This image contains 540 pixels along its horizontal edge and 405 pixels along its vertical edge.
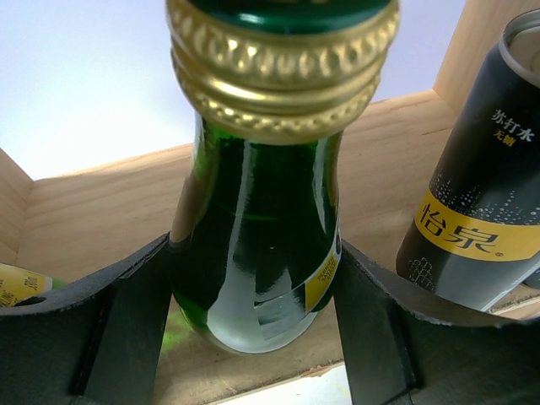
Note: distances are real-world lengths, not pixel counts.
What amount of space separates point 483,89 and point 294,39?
79mm

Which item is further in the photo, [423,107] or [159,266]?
[423,107]

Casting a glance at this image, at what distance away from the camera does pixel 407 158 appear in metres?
0.263

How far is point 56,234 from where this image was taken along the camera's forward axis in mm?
240

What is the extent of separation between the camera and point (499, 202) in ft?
0.363

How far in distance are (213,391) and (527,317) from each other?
0.605 feet

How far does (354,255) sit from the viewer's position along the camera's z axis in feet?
0.388

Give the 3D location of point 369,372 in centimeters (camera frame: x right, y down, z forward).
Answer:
(2.8, 4.6, 9.1)

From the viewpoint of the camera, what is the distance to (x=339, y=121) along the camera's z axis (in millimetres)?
72

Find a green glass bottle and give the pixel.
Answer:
[261,237]

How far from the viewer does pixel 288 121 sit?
2.69 inches

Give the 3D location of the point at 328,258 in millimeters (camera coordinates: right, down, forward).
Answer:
(20, 18, 113)

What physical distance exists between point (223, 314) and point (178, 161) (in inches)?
7.36

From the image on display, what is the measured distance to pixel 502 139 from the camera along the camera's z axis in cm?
10.0

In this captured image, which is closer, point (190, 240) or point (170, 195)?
point (190, 240)

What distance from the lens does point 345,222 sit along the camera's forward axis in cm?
23.2

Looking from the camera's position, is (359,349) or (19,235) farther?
(19,235)

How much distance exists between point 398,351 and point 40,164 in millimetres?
311
